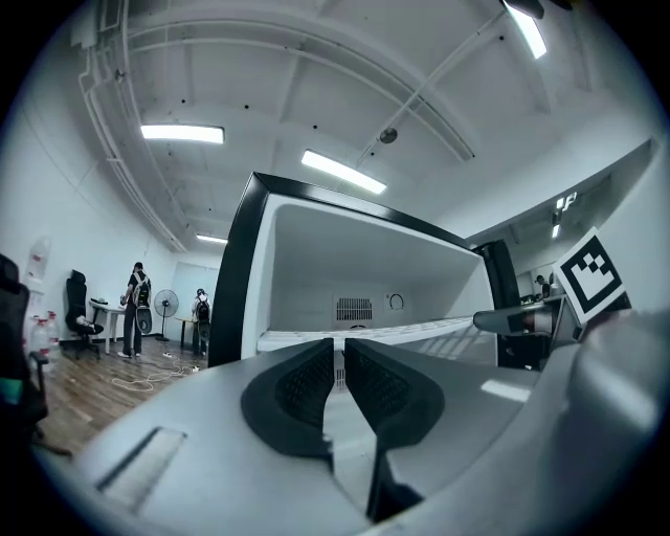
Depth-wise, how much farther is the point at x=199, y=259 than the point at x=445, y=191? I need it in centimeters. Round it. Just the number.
153
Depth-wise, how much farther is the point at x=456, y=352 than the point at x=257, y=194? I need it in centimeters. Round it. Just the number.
13
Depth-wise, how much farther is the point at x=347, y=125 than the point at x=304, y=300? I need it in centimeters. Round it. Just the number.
154
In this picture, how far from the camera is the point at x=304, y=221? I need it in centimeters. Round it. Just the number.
14
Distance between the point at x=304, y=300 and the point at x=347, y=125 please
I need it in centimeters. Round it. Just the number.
259
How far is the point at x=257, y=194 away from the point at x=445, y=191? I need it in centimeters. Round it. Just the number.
330
